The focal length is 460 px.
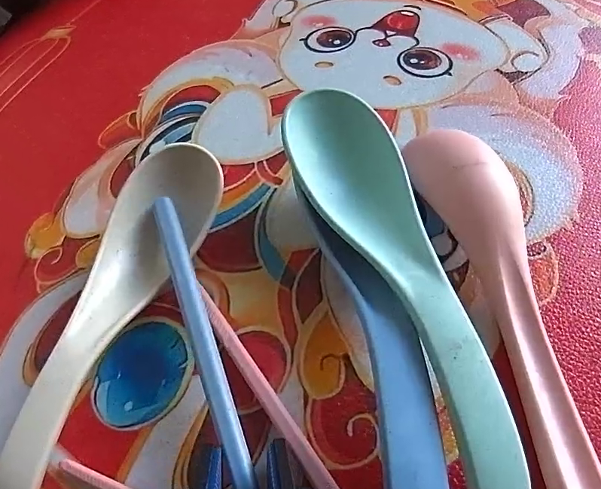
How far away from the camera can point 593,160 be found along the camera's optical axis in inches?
6.59

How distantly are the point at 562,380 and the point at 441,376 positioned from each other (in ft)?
0.139

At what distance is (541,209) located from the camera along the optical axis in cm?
15.6

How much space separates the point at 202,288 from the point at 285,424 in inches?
2.17

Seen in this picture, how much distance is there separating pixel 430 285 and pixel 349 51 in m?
0.154

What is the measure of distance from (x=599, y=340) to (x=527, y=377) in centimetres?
3.5

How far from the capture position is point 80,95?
0.827 feet

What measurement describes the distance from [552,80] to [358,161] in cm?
13.2

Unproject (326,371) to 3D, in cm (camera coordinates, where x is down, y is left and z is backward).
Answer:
(3.7, -0.8, -13.3)

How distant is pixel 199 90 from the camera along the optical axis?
225mm

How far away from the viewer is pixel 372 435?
0.120 m

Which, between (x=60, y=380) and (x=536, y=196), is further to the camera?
(x=536, y=196)

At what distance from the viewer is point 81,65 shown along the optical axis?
277mm

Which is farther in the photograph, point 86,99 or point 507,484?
point 86,99

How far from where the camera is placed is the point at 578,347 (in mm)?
126

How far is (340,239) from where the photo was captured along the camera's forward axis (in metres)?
0.142

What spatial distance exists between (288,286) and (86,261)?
8.4cm

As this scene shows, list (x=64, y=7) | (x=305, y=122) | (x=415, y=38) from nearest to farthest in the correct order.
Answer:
(x=305, y=122)
(x=415, y=38)
(x=64, y=7)

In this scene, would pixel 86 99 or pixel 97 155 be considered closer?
pixel 97 155

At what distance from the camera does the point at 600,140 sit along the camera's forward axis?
17.4cm

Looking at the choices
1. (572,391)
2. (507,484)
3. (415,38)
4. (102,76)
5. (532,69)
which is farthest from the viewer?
(102,76)

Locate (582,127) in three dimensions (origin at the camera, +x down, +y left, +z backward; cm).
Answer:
(-5.9, -12.7, -17.9)

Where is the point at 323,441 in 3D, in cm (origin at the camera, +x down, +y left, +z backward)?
(5.4, -0.7, -12.1)
